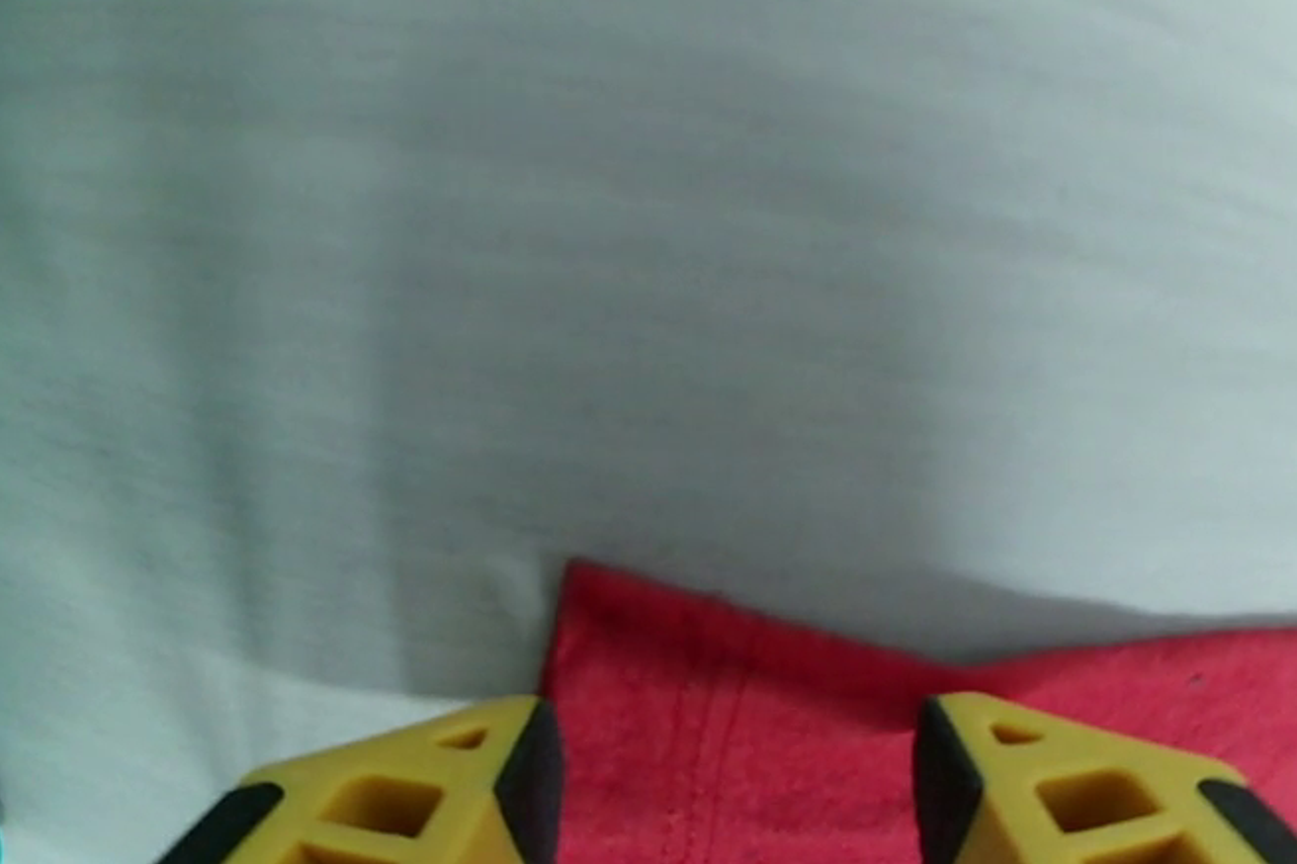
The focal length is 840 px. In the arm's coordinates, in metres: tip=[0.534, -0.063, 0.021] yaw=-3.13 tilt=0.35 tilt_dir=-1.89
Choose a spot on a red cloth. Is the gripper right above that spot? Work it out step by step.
Red cloth: pixel (736, 801)
Going straight down, the gripper lands at: (716, 721)
Gap right in the picture ~ 0.003 m
Gap up in the picture ~ -0.015 m
Picture right, in the arm's axes = (cos(yaw), sin(yaw)) = (cos(-3.13), sin(-3.13)) = (-1.000, -0.012)
Picture up, in the arm's axes = (-sin(yaw), cos(yaw)) = (0.012, -1.000)
Move = gap right * picture right + gap up * picture up = 0.003 * (-1.000, -0.012) + (-0.015) * (0.012, -1.000) = (-0.003, 0.015) m
Target = tip + move = (0.534, -0.063) + (-0.003, 0.015) = (0.531, -0.048) m
Distance to move = sqrt((-0.003)**2 + 0.015**2) = 0.015 m
Lined up (within 0.02 m)? 0.015 < 0.02, so yes
